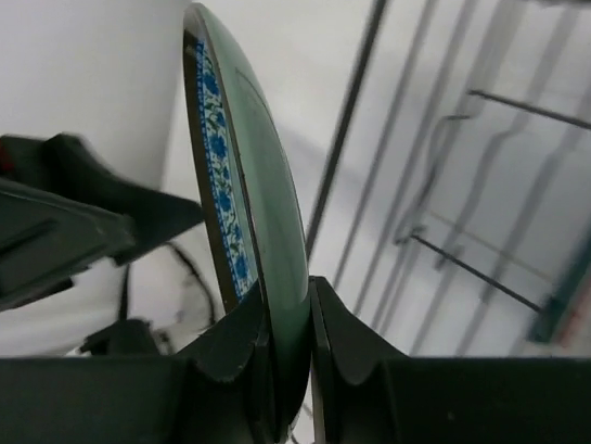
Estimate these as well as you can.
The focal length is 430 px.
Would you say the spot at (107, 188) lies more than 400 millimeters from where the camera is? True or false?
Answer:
false
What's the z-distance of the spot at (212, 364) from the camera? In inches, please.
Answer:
Maybe 2.9 inches.
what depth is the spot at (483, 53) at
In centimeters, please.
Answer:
I'd estimate 29.2 centimeters.
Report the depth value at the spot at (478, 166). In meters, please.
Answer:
That's 0.301 meters.
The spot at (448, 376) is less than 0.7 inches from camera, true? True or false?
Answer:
false
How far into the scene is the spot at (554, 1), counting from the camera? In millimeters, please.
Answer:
Its depth is about 256 millimeters.
